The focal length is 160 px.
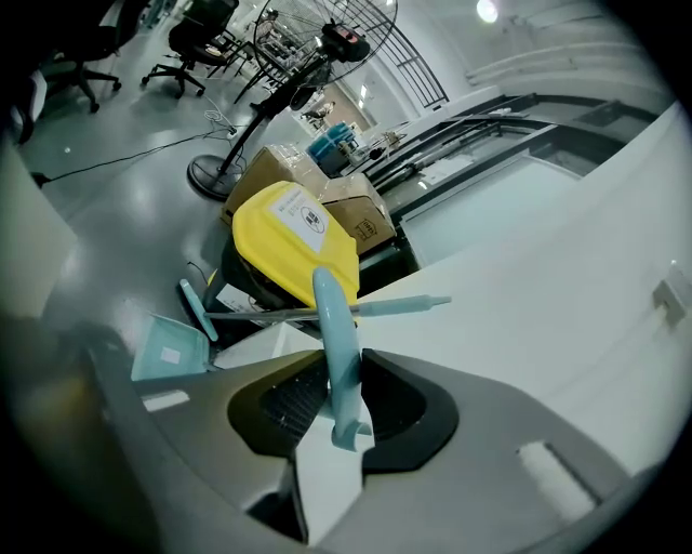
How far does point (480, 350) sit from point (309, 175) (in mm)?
969

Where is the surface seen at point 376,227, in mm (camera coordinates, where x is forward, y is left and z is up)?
(791, -151, 226)

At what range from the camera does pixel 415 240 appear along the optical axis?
102.4cm

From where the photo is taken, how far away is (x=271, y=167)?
59.7cm

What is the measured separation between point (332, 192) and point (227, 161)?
0.706 meters

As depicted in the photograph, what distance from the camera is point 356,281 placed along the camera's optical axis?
1.551 ft

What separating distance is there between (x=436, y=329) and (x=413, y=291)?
0.347 feet

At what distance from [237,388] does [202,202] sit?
109.4 cm

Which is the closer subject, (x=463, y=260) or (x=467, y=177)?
(x=463, y=260)

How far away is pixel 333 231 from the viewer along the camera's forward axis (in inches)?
19.96

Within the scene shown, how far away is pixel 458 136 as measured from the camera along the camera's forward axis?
1401mm

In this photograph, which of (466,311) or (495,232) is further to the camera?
(495,232)

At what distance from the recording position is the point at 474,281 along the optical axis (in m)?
0.277

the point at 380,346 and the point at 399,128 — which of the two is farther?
the point at 399,128

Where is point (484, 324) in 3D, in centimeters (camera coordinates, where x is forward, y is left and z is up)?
(22.4, -23.9, -8.9)

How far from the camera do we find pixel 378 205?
805 millimetres

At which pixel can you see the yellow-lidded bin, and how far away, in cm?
(293,233), 33.1 cm

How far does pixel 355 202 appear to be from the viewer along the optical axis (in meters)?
0.710
